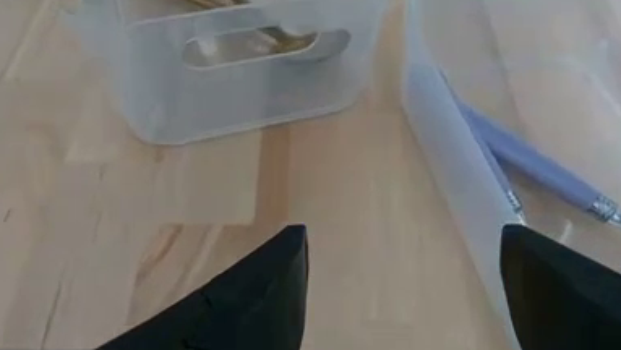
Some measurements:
Q1. Which of these two is further from the camera: the surface at [357, 175], the surface at [216, 15]?
A1. surface at [357, 175]

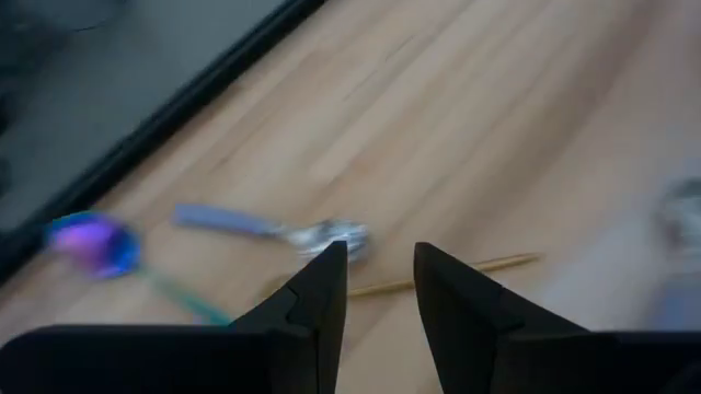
Q2. Which of these two is further from the camera: the surface at [153, 126], the purple spoon at pixel [93, 241]?
A2. surface at [153, 126]

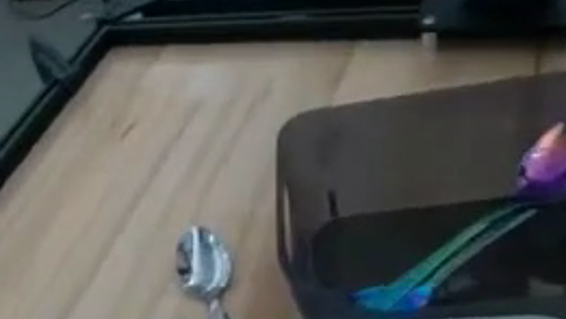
Q3. Which of these two is further from the camera: the surface at [246, 137], the iridescent spoons at pixel [549, 166]?
A3. surface at [246, 137]

